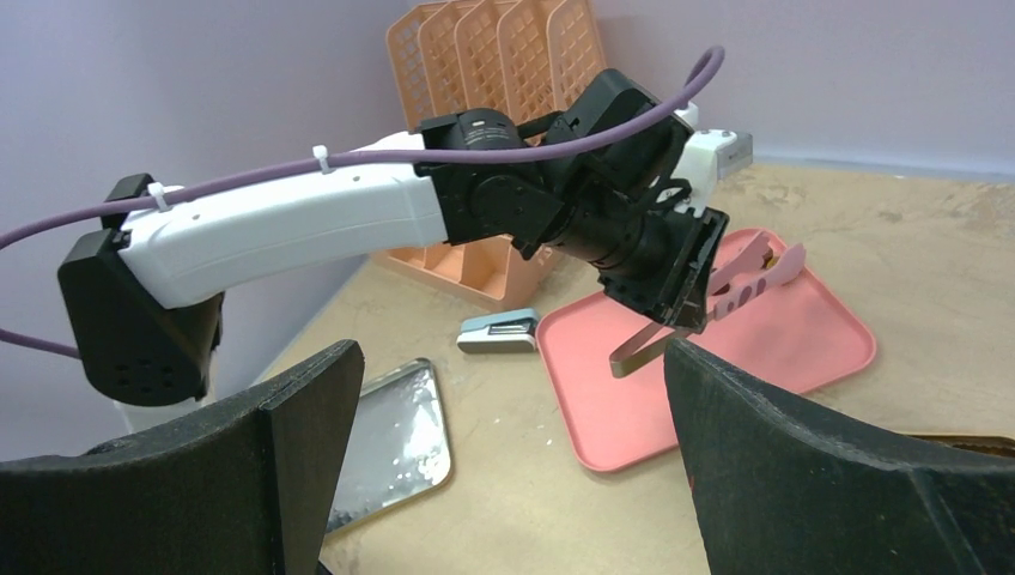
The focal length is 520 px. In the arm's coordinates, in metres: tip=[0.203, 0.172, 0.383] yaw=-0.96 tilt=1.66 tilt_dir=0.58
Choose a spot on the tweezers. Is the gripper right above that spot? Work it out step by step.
Tweezers: pixel (632, 356)
Where the gripper would land: below the image
Gap right in the image ≈ 0.005 m
Gap up in the image ≈ 0.189 m
Image right, in the arm's axes = (cos(yaw), sin(yaw)) = (cos(-0.96), sin(-0.96)) = (0.574, -0.819)
Image up, in the arm's axes = (-sin(yaw), cos(yaw)) = (0.819, 0.574)
Move = gap right × image right + gap up × image up = 0.005 × (0.574, -0.819) + 0.189 × (0.819, 0.574) = (0.158, 0.104) m
Goal = tip + move = (0.203, 0.172) + (0.158, 0.104) = (0.361, 0.276) m
Length of the move = √(0.158² + 0.104²) = 0.189 m
Lined up (within 0.02 m)? 0.189 ≥ 0.02, so no
